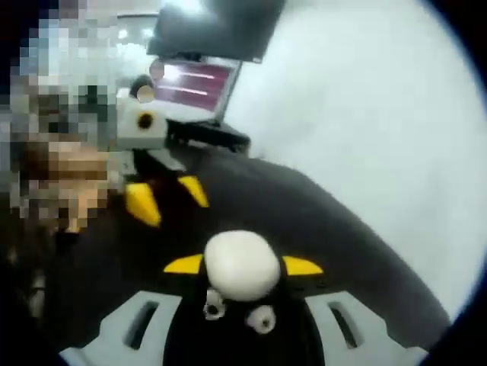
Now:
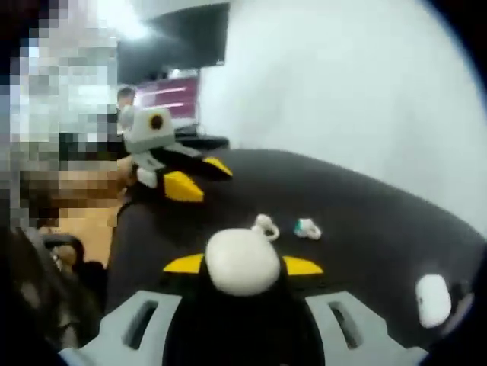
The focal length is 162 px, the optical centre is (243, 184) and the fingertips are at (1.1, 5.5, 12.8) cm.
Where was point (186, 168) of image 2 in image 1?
[158, 181]
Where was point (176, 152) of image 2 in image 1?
[156, 160]
